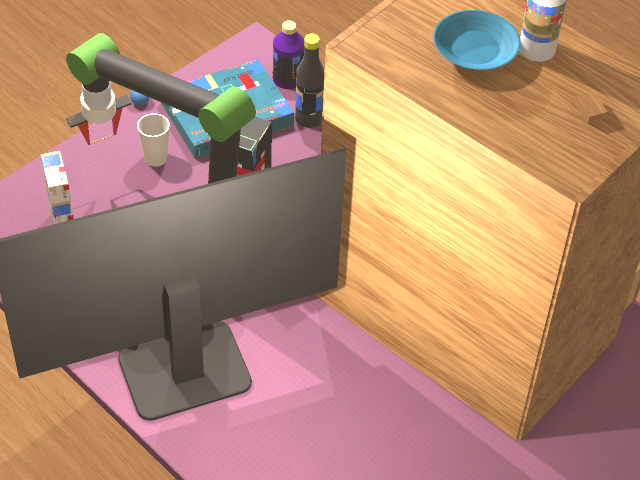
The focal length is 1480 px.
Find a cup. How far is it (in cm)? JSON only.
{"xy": [154, 138], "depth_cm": 302.6}
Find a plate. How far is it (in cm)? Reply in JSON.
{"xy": [476, 39], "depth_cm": 241.2}
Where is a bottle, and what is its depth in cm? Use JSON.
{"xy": [287, 55], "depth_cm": 318.5}
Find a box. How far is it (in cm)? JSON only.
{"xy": [57, 187], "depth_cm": 282.3}
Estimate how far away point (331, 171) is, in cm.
249.2
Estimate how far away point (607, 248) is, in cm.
245.3
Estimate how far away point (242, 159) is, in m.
2.955
